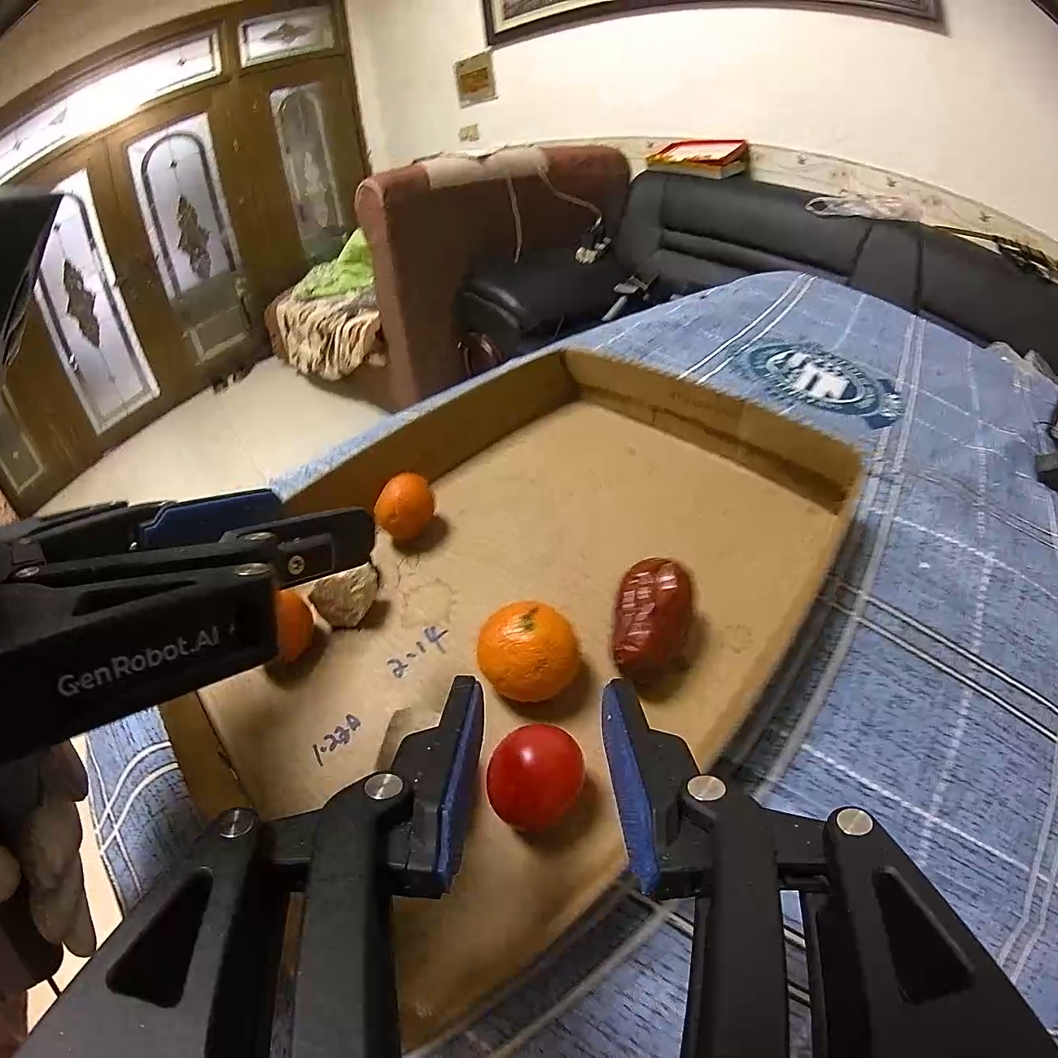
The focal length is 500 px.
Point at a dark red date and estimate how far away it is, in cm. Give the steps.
Position in the image: (653, 618)
Edges: (648, 683), (658, 557)
Size in the image = √((658 - 648)² + (683 - 557)²) = 126 px
Real size ≈ 4.5 cm
Depth = focal length × real size / size in the image = 500 × 4.5 / 126 = 17.9 cm
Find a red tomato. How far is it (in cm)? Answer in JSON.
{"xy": [536, 774], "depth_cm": 12.2}
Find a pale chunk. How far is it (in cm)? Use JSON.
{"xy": [347, 596], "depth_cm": 19.1}
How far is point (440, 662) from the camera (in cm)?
18.6
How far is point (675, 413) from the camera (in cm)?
27.8
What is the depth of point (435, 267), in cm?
124.9
